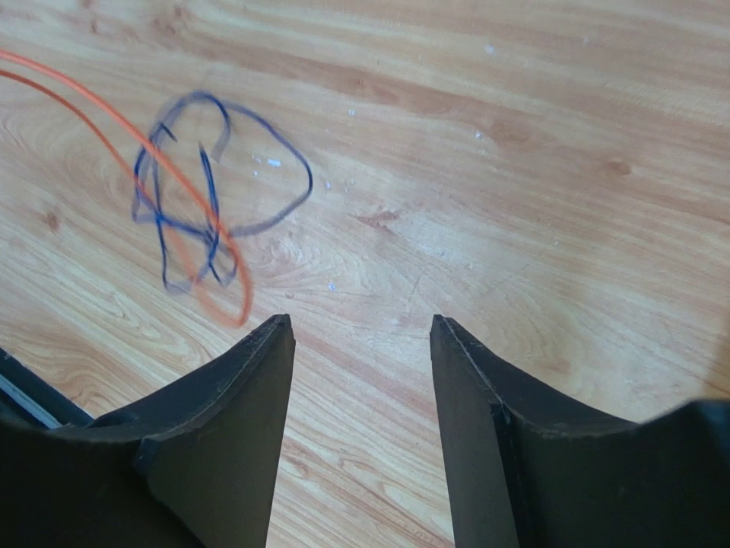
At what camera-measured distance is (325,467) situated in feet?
0.882

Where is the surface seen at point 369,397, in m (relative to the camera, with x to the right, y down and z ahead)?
(0.003, 0.065, 0.258)

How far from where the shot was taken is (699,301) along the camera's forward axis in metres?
0.198

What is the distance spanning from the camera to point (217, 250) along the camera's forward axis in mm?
297

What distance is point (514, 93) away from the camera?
226 mm

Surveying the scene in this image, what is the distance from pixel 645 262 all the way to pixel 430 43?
144 millimetres

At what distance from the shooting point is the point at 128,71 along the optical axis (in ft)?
1.071

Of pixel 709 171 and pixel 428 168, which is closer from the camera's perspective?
pixel 709 171

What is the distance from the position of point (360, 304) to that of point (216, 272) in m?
0.098

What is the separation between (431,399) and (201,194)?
18.4cm

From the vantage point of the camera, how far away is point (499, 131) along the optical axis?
22.9 cm

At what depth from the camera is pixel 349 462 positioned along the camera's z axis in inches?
10.34

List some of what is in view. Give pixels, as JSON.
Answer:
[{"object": "orange cable", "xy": [160, 154]}, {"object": "dark cable", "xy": [211, 187]}]

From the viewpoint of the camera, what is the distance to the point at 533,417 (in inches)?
2.88

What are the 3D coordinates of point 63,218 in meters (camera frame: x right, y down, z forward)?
(-0.221, -0.040, 0.355)

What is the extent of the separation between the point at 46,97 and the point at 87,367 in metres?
0.203

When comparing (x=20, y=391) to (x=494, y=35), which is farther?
(x=20, y=391)

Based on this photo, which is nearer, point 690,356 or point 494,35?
point 690,356
